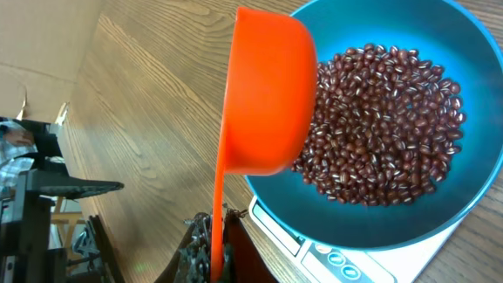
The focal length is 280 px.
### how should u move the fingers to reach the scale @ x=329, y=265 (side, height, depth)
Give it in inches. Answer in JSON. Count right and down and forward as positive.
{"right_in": 3.7, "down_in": 5.8, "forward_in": 4.1}

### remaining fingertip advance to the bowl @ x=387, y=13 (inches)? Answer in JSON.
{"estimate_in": 5.1}

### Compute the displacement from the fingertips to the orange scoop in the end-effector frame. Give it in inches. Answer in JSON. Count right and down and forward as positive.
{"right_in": 0.6, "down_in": -1.7, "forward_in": 0.8}

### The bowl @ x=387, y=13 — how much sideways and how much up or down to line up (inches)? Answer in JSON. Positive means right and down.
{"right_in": 4.2, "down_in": -2.4}

